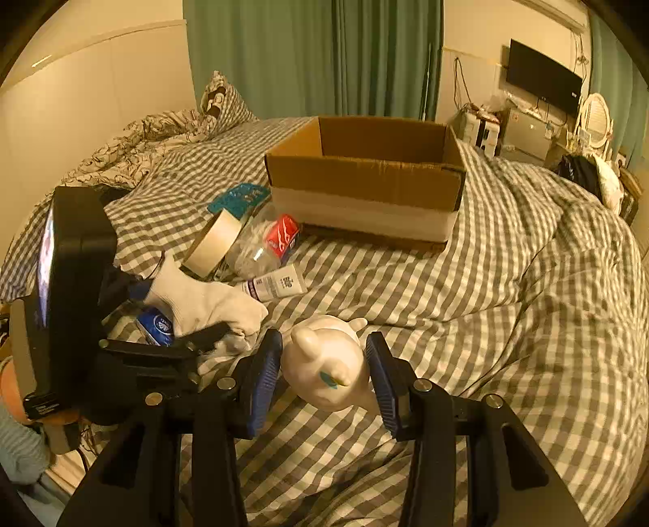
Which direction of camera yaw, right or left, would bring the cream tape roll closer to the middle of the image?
left
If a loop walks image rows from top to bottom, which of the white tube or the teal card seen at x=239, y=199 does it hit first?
the teal card
